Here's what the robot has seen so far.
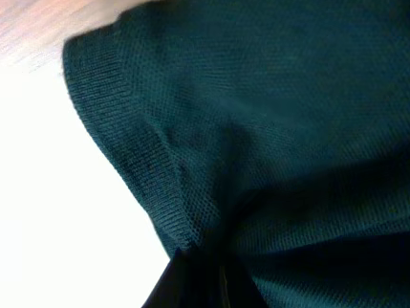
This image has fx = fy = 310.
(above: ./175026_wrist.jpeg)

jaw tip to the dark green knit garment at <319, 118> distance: 2.2 in.
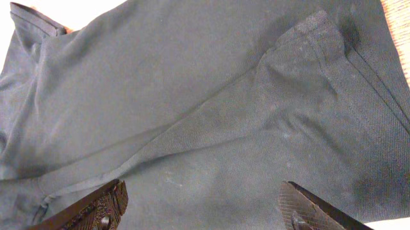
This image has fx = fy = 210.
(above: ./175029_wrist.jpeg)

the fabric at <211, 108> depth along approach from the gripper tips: 4.8 in.
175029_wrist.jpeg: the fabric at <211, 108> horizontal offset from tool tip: 0.3 in to the right.
